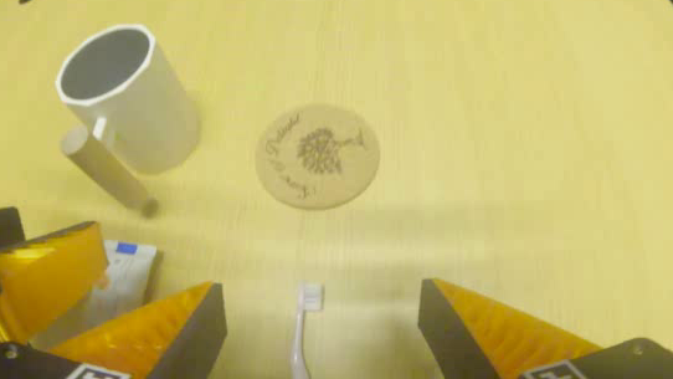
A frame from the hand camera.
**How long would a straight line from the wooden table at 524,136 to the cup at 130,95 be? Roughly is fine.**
29 cm

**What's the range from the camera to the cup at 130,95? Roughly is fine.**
22 cm

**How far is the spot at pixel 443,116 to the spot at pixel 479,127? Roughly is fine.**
3 cm

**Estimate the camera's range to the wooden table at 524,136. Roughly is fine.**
30 cm

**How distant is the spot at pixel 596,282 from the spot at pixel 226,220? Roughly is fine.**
28 cm

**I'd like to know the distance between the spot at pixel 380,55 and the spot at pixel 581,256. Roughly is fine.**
26 cm

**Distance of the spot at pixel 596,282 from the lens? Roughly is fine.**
24 cm

